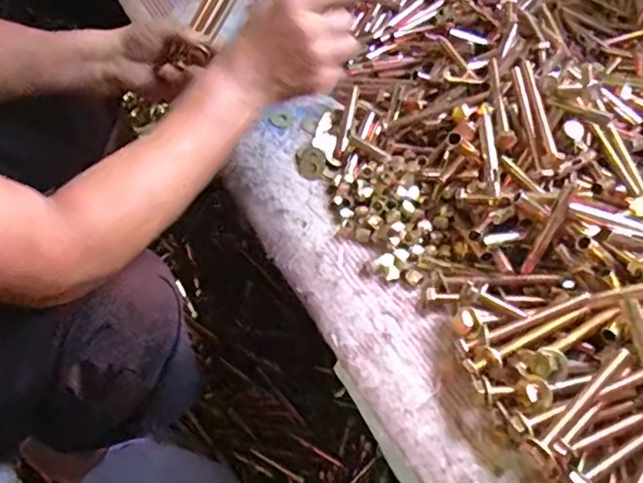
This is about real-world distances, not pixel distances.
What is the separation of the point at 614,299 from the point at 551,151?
130 millimetres

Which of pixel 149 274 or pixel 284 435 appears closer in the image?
pixel 149 274

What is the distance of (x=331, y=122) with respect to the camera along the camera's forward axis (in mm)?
589

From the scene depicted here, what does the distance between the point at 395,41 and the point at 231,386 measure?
1.667ft

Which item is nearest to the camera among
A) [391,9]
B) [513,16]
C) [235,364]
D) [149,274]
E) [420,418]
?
[420,418]

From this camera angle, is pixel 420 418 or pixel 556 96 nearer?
pixel 420 418

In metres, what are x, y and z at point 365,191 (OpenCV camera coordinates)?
(0.041, -0.046, 0.520)

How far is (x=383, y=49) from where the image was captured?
64.2 cm

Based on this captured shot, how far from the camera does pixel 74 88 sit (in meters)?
0.560

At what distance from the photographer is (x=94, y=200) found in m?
0.397

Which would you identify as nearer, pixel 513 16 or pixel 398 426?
pixel 398 426

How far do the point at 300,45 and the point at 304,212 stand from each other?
150 mm

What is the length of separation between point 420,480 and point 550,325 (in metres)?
0.147

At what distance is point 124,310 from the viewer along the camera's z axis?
0.449m

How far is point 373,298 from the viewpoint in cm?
47.3

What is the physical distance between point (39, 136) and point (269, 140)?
0.806 feet

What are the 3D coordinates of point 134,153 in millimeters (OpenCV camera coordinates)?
(-140, -66, 419)

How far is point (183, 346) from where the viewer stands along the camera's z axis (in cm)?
53.9

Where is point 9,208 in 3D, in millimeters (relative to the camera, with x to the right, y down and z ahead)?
(-202, -21, 363)

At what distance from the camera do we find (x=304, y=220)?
522 mm

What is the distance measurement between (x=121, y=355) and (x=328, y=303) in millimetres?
179

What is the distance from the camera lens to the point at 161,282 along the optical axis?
1.541 ft

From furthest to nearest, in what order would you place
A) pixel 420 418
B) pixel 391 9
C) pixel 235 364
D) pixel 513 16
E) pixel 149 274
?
pixel 235 364
pixel 391 9
pixel 513 16
pixel 149 274
pixel 420 418
